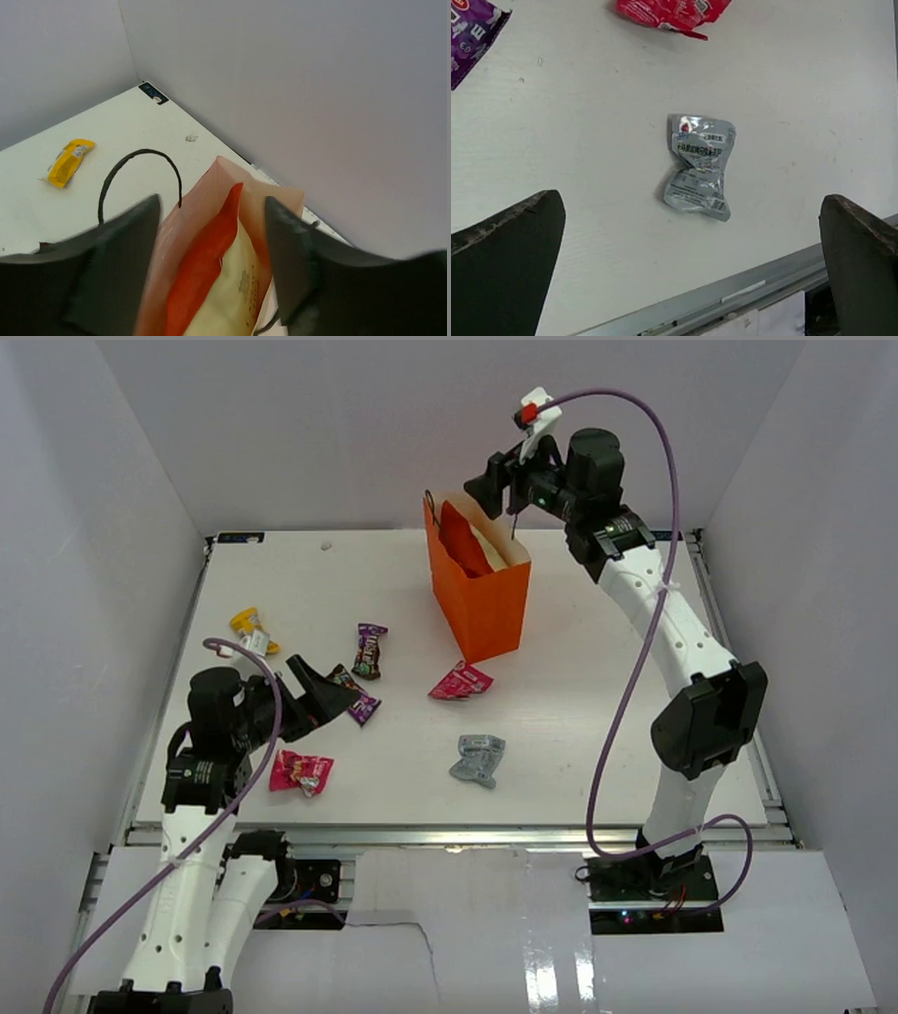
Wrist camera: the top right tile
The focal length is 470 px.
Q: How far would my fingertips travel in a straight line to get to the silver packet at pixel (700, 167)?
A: 10.8 inches, roughly.
